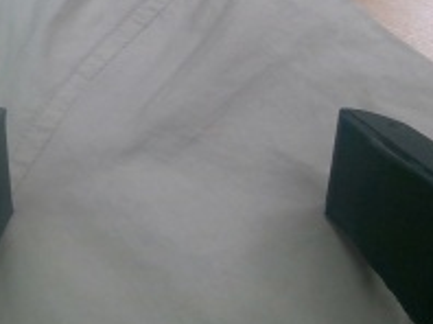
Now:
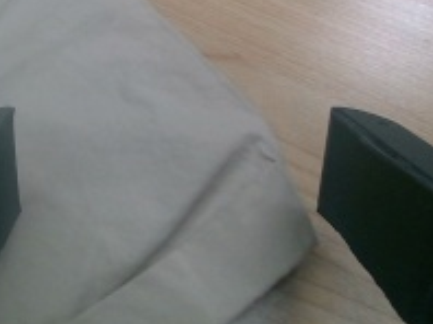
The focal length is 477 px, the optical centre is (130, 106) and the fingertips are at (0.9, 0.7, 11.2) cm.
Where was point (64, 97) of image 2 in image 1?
[302, 113]
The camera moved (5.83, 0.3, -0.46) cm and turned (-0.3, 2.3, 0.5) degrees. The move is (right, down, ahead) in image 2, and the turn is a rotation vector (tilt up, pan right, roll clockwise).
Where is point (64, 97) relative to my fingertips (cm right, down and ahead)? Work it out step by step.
Match in image 1: (302, 113)
Lens distortion: small
Corrected for the turn = (302, 113) rotated by (0.3, -2.3, -0.5) degrees = (281, 109)
Parallax in x = 281 − 64 = 217 px
Pixels from centre = 281 − 130 = 151 px
Depth = (focal length × move right − pixels from centre × move ahead) ÷ parallax = (477 × 5.83 − 151 × (-0.46)) ÷ 217 = (2780.91 − (-69.46)) ÷ 217 = 2850.37 ÷ 217 = 13.1 cm
Right of the camera = (x − centre x) × depth ÷ focal length = (64 − 130) × 13.1 ÷ 477 = -1.8 cm
Down from the camera = (y − centre y) × depth ÷ focal length = (97 − 106) × 13.1 ÷ 477 = -0.2 cm
From the fingertips = (right, down, depth) − fingertips = (-1.8, -0.2, 13.1) − (0.9, 0.7, 11.2) = (-2.7, -0.9, 1.9) cm
Between the fingers? no
